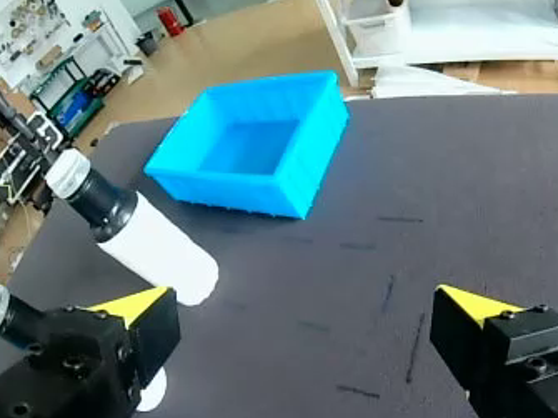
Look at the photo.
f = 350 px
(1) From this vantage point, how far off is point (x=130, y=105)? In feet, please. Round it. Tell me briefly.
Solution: I'd say 11 ft.
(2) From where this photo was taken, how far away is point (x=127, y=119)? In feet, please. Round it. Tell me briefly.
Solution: The camera is 10 ft from point (x=127, y=119).
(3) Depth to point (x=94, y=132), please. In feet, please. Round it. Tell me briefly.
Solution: I'd say 11 ft.
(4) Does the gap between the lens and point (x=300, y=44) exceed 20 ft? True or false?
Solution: False.
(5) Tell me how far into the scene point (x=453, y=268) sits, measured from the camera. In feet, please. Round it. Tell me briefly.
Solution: 1 ft, roughly.
